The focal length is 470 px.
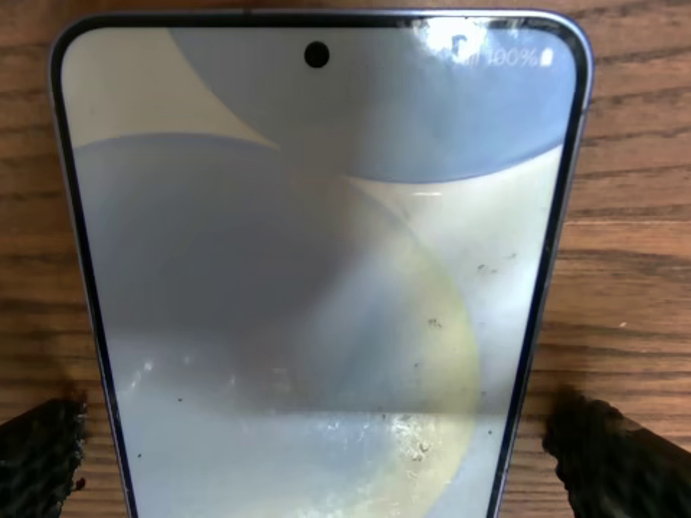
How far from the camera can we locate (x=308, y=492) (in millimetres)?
97

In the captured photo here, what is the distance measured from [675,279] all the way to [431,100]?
0.059 m

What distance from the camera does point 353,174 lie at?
0.074 metres

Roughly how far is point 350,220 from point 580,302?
0.048 meters

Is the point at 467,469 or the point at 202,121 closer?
the point at 202,121

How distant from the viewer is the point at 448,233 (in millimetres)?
78

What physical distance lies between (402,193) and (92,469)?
2.66 inches

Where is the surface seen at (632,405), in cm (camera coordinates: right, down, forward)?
(5.9, 3.0, 10.1)

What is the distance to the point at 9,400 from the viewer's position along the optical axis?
0.090 metres

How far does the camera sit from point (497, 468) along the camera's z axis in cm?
9.8

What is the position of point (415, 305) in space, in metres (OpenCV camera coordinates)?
(0.012, 0.008, 0.083)

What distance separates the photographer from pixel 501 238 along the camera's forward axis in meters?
0.079

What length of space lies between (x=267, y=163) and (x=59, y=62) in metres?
0.034

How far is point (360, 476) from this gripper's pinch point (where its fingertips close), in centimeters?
1.6

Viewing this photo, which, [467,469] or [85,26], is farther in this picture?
[467,469]

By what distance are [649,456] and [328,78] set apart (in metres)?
0.077

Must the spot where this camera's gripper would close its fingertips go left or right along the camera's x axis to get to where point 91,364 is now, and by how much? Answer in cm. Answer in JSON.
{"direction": "left", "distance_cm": 4.1}

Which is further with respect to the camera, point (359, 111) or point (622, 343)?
point (622, 343)

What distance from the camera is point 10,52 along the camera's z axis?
68 millimetres

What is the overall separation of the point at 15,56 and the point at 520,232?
8.5 cm

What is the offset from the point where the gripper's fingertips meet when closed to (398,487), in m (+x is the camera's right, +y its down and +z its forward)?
(0.020, 0.013, 0.003)

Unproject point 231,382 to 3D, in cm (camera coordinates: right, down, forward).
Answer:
(-2.1, 2.3, 8.6)

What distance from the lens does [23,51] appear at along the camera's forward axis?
0.223ft

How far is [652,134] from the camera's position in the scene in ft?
0.265
